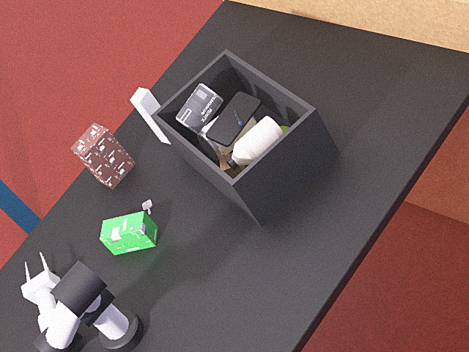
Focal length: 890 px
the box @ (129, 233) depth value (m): 2.17
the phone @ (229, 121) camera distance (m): 2.18
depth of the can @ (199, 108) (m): 2.20
